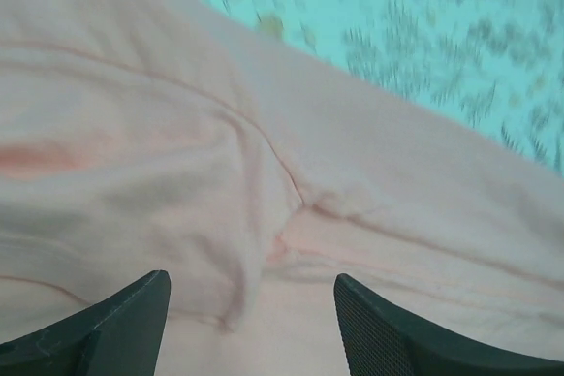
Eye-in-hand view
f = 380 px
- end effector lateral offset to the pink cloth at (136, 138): 0.062 m left
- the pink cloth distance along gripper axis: 0.091 m
